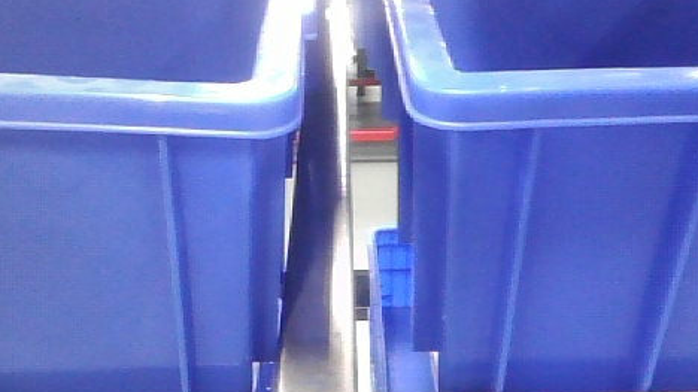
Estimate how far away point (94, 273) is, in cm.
30.7
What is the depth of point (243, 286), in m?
0.314
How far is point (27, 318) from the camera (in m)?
0.319
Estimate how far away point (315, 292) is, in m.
0.403
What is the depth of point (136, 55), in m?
0.579
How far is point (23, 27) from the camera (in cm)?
57.0
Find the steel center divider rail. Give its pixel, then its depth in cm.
(318, 356), 35.8 cm
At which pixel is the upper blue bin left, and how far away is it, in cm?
(91, 109), 25.1 cm
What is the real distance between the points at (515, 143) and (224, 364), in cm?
16.3
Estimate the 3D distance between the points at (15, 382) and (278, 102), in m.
0.189
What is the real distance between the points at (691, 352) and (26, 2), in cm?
52.1
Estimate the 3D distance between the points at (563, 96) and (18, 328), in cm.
24.6
